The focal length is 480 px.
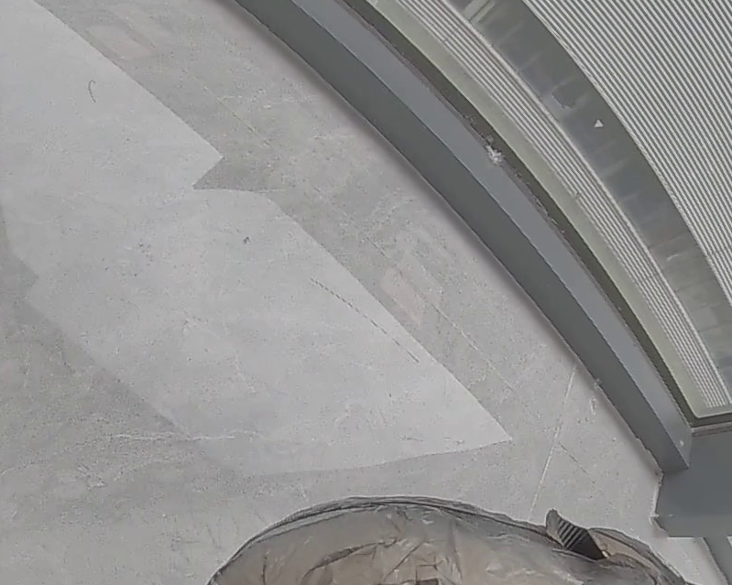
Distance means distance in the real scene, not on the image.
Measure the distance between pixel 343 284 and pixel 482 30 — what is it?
30.3 cm

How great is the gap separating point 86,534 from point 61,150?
0.242m

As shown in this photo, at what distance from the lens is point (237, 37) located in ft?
1.327

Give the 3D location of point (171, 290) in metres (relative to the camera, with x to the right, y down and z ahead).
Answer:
(-0.122, -0.004, 0.291)

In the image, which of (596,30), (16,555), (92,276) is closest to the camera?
(16,555)

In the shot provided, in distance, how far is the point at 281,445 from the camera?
300 millimetres

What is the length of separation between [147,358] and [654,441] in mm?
603

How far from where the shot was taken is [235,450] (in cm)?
28.1

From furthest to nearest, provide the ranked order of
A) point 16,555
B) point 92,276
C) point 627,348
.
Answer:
point 627,348 > point 92,276 > point 16,555

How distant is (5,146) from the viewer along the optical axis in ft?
0.842

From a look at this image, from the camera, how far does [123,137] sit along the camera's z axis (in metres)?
0.307

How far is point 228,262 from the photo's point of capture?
0.322 metres

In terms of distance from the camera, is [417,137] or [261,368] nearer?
[261,368]

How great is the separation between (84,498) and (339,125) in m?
0.361

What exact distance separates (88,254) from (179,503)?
163 millimetres

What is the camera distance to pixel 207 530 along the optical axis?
25.5 centimetres

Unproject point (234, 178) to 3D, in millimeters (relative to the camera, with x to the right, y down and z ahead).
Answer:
(-95, -85, 347)

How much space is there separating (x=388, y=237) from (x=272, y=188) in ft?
0.356

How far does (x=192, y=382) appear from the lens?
0.916ft

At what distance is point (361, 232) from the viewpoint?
0.399m

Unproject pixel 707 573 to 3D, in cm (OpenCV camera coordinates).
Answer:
(60.7, 44.8, 64.1)
